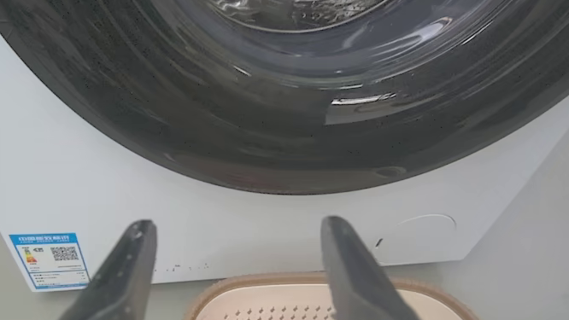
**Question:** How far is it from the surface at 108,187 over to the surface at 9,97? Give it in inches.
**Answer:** Approximately 4.9 inches

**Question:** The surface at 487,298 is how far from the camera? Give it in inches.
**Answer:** Approximately 25.3 inches

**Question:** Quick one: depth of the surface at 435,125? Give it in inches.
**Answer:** Approximately 15.6 inches

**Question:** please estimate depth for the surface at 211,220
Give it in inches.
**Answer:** Approximately 18.8 inches

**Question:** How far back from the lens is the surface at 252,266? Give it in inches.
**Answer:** Approximately 21.9 inches

